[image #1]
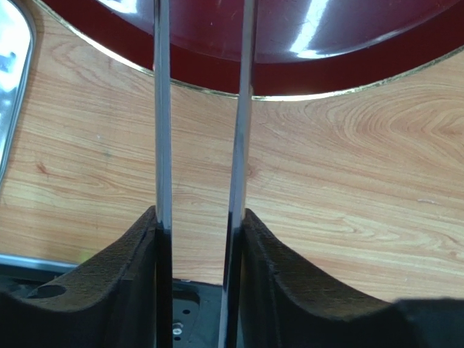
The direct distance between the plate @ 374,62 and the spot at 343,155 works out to 70 mm.
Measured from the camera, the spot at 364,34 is 208 mm away.
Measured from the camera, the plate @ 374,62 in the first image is 204 mm away.
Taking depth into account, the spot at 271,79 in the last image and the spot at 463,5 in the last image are 98 mm apart.
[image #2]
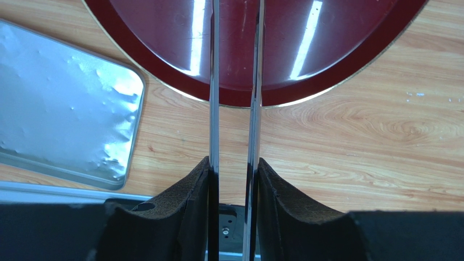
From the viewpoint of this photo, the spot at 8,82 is 253 mm away.
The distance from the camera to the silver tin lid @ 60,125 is 281 mm.
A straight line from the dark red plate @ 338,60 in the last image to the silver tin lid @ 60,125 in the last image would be 325 mm long.
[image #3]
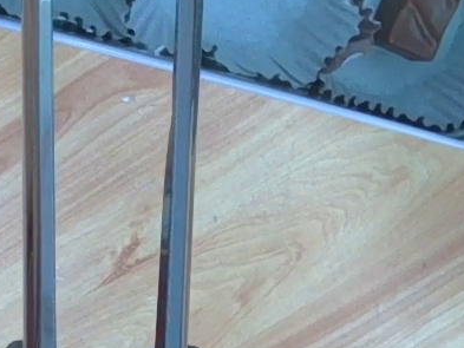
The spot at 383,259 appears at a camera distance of 327 mm.
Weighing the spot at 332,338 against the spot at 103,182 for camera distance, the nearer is the spot at 103,182.
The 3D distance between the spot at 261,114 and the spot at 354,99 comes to 42 mm.
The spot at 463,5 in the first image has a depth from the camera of 198 mm.
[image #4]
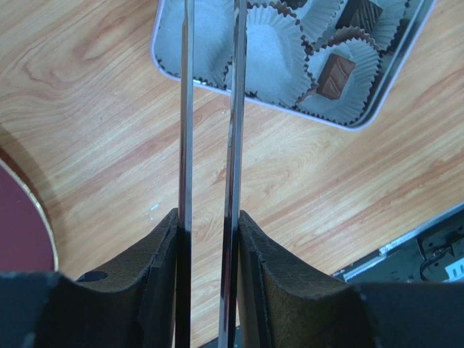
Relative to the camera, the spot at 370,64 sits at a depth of 267 mm.
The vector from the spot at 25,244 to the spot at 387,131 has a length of 382 mm.
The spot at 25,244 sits 293 mm from the camera.
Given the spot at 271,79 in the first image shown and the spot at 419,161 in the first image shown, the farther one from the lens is the spot at 419,161 in the first image shown.
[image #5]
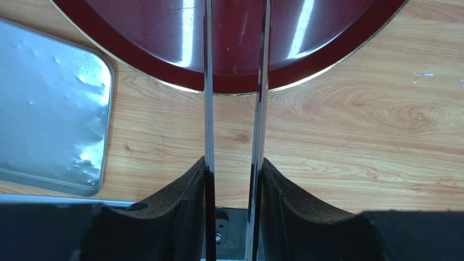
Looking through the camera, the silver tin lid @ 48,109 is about 236 mm away.
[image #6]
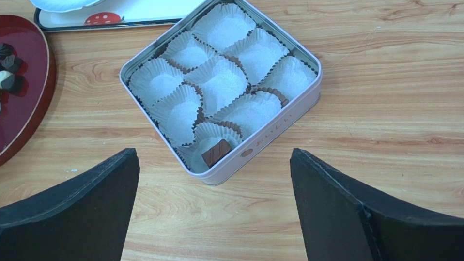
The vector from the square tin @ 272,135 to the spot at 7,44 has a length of 482 mm.
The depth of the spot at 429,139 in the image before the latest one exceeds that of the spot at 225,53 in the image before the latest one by 64 mm.
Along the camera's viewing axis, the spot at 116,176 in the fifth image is 290 mm out.
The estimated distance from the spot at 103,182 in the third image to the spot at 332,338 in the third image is 127 mm.
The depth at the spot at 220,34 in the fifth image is 205 mm.
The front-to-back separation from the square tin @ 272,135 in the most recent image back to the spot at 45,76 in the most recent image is 89 mm.
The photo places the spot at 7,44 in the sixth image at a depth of 506 mm.
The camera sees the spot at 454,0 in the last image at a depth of 391 mm.
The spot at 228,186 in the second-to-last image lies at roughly 306 mm from the camera.
